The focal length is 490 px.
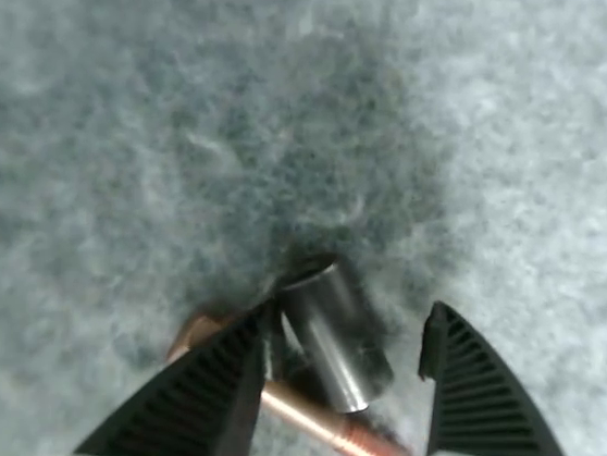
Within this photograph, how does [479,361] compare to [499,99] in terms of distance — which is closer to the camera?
[479,361]

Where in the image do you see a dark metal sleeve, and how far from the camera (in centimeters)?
(336, 339), 12.5 centimeters

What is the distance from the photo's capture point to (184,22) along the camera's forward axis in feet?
0.425

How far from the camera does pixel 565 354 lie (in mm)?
148

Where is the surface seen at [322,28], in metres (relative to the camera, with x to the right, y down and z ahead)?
(0.005, -0.053, 0.131)

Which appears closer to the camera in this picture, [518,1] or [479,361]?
[479,361]

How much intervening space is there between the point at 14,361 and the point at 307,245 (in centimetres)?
9.0

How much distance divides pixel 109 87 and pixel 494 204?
0.111 m

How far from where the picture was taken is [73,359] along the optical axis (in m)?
0.142

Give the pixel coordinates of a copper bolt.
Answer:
[324,424]

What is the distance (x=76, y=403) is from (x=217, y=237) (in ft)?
0.210

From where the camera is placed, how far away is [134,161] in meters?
0.135

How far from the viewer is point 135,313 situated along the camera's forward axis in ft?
0.462

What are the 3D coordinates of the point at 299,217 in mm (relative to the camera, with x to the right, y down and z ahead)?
(-1, -3, 138)

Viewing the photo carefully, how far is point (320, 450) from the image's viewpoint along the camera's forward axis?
0.145 meters

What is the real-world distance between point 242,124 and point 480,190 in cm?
7.0

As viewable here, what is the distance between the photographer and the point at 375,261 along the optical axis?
14.1 centimetres

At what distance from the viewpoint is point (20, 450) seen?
146 mm
